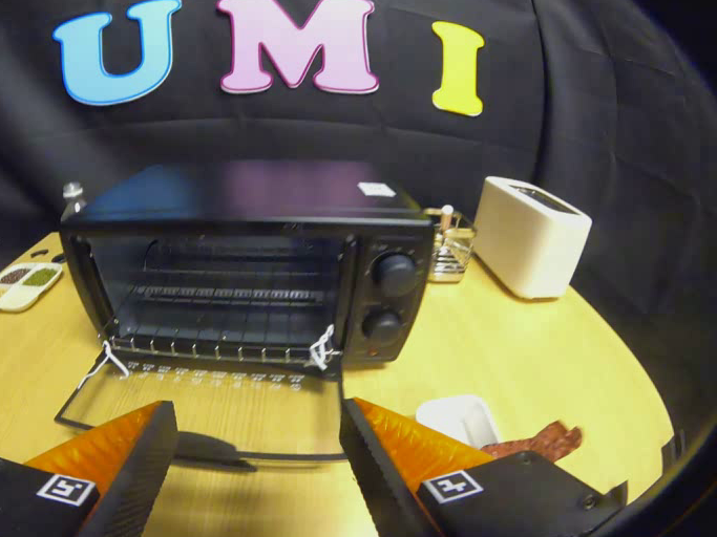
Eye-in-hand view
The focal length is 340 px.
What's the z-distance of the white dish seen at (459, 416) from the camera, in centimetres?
30.1 centimetres

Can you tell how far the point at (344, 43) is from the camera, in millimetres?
658 millimetres

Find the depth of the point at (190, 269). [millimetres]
422 millimetres

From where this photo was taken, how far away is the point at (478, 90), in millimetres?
810 millimetres

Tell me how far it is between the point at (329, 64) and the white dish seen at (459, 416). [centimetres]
81.2 centimetres

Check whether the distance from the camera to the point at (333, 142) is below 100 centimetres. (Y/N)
Y

